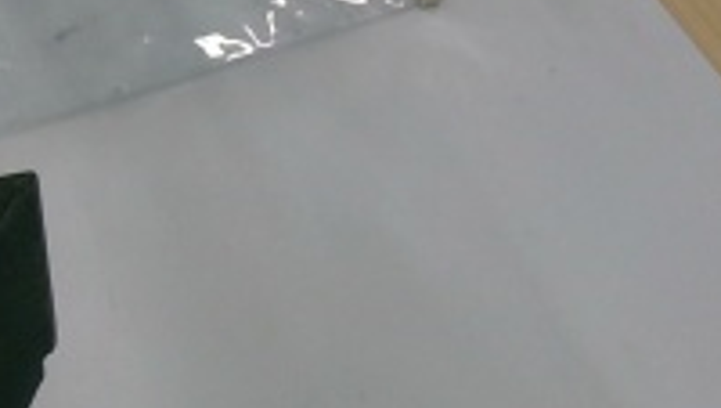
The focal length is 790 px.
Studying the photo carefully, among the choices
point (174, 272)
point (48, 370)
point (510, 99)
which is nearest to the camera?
point (48, 370)

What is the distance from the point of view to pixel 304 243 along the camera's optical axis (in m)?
0.290

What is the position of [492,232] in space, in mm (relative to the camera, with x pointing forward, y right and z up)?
(310, 51, -11)

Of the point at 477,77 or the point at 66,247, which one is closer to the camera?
the point at 66,247

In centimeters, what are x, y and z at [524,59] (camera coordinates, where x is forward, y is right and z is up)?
(35.5, 7.4, 6.6)

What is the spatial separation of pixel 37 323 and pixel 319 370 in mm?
192

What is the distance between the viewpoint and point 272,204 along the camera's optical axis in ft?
0.967

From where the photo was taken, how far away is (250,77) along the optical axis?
12.52 inches

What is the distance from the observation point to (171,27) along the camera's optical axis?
321mm

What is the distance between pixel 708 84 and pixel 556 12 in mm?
80

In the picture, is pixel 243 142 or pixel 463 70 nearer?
pixel 243 142

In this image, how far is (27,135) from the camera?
0.934 ft

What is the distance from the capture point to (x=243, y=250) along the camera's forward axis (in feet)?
0.931

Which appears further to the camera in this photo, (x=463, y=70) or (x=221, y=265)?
(x=463, y=70)

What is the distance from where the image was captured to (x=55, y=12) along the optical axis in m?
0.311

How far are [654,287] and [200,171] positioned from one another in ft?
0.603

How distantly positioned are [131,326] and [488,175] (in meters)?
0.151

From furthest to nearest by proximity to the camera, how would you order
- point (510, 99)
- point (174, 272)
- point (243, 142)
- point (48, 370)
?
point (510, 99) → point (243, 142) → point (174, 272) → point (48, 370)

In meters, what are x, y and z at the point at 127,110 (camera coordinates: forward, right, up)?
(0.299, -0.090, 0.036)

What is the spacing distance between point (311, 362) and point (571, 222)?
12.3cm

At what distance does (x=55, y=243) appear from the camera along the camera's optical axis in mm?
269

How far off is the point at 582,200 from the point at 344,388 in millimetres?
129

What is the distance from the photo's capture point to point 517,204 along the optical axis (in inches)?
12.56
